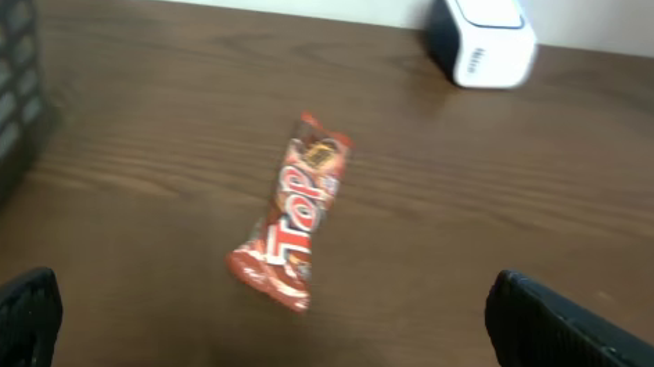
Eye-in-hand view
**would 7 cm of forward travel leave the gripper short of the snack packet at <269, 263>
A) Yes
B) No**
A

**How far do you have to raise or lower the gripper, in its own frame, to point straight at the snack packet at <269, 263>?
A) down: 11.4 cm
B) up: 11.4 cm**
A

